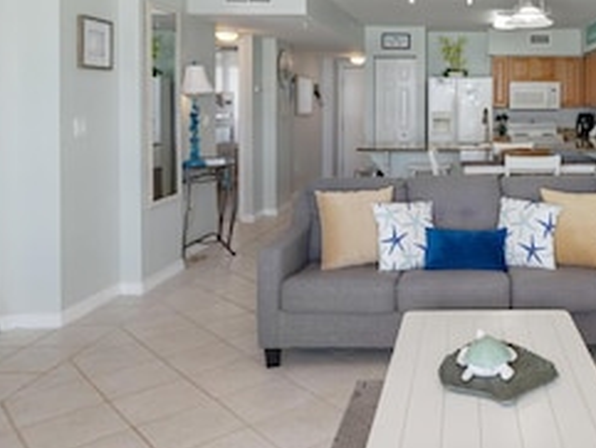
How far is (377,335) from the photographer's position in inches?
131

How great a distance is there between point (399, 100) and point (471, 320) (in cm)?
658

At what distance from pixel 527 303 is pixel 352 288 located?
88 centimetres

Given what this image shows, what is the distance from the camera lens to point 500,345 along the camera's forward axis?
2039mm

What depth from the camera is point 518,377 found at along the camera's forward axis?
1.94 meters

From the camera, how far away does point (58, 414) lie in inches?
133

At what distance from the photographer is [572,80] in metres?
7.85

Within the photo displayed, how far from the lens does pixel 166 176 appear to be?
17.7 feet

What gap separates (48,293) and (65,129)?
98 cm

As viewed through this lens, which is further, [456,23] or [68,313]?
[456,23]

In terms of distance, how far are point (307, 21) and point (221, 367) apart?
355cm

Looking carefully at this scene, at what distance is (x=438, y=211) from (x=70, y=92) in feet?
7.85

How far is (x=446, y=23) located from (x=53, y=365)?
606 cm

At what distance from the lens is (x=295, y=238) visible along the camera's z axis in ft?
11.8

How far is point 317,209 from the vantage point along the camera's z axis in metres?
3.79

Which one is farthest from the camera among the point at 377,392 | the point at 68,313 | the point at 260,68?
the point at 260,68

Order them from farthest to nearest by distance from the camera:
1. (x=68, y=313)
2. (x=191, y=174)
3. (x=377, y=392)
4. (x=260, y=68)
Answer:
(x=260, y=68) → (x=191, y=174) → (x=68, y=313) → (x=377, y=392)

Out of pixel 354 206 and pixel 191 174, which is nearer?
pixel 354 206

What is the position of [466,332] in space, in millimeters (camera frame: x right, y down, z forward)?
(666, 428, 2505)

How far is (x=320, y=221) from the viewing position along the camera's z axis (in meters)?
3.71

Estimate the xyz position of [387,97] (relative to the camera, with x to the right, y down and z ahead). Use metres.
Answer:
(1.25, -1.77, 8.82)

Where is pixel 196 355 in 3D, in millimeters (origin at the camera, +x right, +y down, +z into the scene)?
(-465, 662, 3883)
